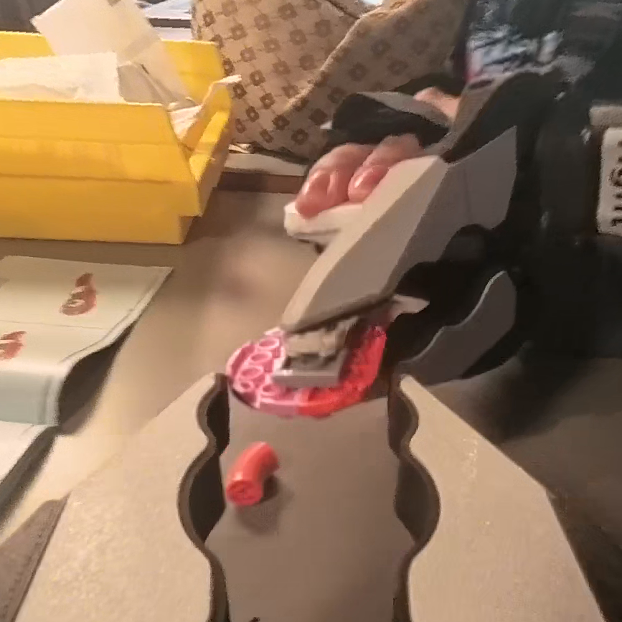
Of the grey table at (194, 287) and the surface at (137, 506), the camera is closer to the surface at (137, 506).
Seen from the camera, the surface at (303, 552) lies at a depth of 21.1 cm.
For the surface at (313, 79) versus the surface at (397, 545), the deeper object is the surface at (313, 79).
The z-distance from the camera to the surface at (244, 566) is 20.4 cm.
